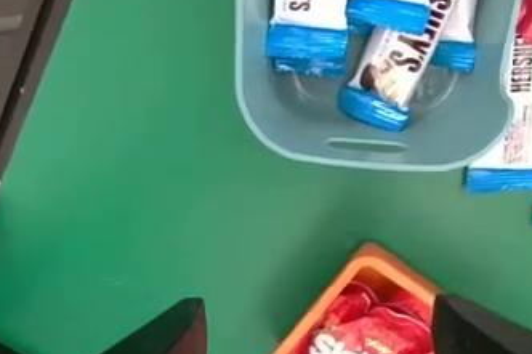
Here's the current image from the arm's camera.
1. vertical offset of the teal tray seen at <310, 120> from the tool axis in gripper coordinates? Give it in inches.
Up by 1 inch.
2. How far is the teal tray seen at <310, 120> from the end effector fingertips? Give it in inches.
Roughly 6 inches.
